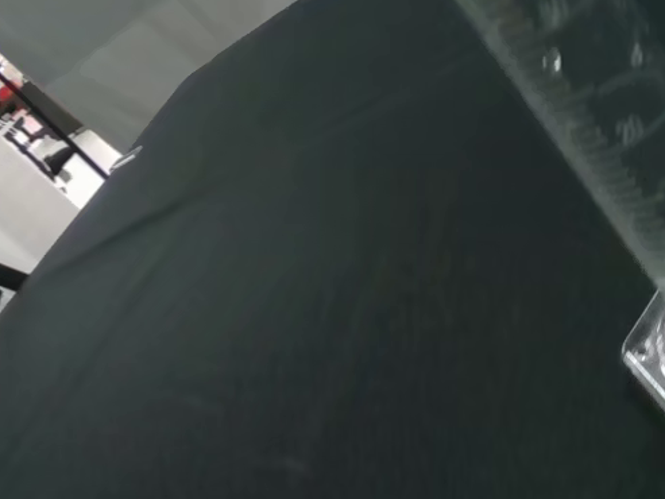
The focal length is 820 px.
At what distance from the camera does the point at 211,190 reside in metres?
0.584

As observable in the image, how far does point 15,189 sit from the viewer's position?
2.694 metres

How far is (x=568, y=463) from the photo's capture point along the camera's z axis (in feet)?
0.714

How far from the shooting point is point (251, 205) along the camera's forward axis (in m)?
0.508

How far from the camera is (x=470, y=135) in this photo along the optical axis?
382mm

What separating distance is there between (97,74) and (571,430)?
2306mm

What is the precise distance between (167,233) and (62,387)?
133mm

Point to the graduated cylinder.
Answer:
[586, 113]

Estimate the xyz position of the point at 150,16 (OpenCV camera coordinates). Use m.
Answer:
(-0.466, -0.597, 2.094)

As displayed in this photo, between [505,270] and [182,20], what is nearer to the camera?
[505,270]

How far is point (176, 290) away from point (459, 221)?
0.214 m

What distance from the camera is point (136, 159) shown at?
0.820 m

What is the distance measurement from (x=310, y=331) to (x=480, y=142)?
11.4 centimetres

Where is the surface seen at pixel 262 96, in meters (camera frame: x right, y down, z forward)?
(-0.058, -0.127, 0.679)

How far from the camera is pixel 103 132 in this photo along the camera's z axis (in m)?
2.539

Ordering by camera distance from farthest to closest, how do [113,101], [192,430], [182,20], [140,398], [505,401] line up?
[113,101], [182,20], [140,398], [192,430], [505,401]

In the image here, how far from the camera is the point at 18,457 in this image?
0.463m

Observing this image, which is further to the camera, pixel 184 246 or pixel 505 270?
pixel 184 246
